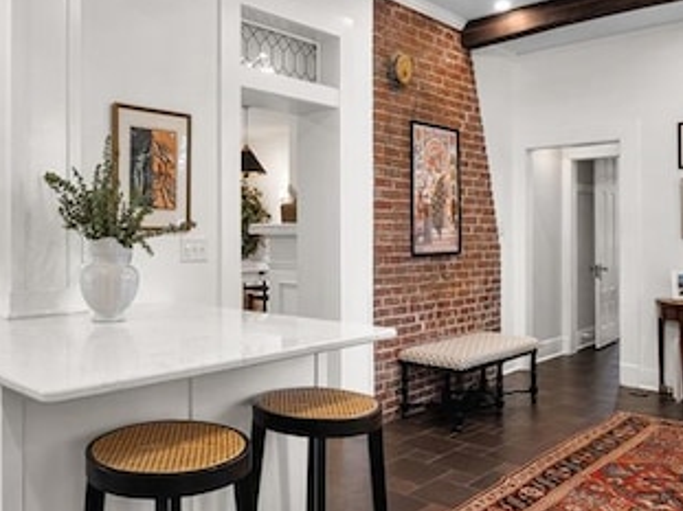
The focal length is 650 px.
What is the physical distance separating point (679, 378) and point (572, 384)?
0.72 metres

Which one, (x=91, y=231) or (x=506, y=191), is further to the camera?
(x=506, y=191)

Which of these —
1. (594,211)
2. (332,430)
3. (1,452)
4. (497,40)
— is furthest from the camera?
(594,211)

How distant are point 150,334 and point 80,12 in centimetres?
150

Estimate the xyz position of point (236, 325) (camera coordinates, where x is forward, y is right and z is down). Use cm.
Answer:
(225, -38, 24)

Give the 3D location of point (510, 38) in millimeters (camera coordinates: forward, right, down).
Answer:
(5181, 1242, -1661)

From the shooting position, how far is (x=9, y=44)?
2.39m

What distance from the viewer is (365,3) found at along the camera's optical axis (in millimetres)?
4311

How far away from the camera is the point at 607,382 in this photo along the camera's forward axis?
5.70m

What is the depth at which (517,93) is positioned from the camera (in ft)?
19.9

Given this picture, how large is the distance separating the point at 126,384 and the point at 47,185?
1.46m

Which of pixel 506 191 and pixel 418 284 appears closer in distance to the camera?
pixel 418 284

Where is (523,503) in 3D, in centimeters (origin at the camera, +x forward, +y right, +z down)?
(311, 79, 111)

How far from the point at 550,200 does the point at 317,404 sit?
5178mm

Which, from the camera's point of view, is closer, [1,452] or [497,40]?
[1,452]

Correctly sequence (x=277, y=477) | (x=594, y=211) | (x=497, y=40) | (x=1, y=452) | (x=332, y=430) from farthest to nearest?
(x=594, y=211), (x=497, y=40), (x=277, y=477), (x=332, y=430), (x=1, y=452)

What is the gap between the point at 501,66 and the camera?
590cm

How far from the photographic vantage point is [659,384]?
5.38 m

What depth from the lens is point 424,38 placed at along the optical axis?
16.1ft

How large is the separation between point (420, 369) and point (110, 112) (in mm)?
2871

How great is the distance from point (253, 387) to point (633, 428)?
3120 millimetres

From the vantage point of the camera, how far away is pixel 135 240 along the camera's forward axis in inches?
91.6

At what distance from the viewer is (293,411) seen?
6.29ft
